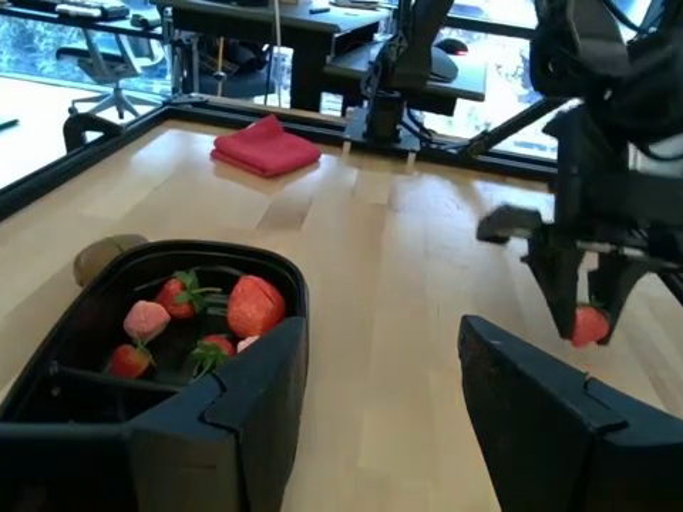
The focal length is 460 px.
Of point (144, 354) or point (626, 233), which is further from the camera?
point (626, 233)

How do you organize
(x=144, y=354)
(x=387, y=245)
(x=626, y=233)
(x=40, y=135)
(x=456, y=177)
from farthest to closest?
(x=40, y=135)
(x=456, y=177)
(x=387, y=245)
(x=626, y=233)
(x=144, y=354)

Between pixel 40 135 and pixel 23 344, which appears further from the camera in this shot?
pixel 40 135

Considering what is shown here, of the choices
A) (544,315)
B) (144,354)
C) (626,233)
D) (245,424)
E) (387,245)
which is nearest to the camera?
(245,424)

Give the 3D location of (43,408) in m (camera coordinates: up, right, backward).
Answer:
(-0.088, -0.171, -0.258)

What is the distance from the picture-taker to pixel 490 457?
88mm

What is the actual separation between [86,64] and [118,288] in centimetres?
297.5

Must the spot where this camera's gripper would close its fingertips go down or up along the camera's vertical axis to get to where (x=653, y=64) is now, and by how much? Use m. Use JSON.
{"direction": "up", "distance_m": 0.163}

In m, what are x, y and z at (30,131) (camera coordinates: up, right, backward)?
(0.700, -1.749, -2.544)

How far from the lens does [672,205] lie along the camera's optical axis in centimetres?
34.3

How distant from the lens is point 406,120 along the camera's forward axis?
78.0 centimetres

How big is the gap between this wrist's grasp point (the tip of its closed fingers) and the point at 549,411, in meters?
0.048

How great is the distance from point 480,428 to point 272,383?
4.4 centimetres

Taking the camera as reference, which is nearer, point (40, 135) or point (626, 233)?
point (626, 233)

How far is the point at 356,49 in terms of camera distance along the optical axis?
1.163m

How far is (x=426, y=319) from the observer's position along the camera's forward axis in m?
0.420

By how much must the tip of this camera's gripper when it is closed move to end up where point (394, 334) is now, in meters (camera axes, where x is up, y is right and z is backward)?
(-0.048, 0.037, -0.288)

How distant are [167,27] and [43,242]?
87.2 centimetres

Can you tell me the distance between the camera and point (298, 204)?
580 millimetres

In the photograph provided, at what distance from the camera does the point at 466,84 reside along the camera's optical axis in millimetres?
981

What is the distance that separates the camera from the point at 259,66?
8.555ft

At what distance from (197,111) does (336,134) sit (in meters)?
0.243

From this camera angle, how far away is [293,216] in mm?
550

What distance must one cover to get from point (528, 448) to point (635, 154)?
0.370 metres

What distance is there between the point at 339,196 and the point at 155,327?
326mm

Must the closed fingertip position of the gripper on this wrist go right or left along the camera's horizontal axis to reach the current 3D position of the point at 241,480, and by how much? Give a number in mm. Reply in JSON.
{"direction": "left", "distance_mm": 23}

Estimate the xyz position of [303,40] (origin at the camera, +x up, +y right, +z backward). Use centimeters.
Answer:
(47.4, -8.4, -101.2)
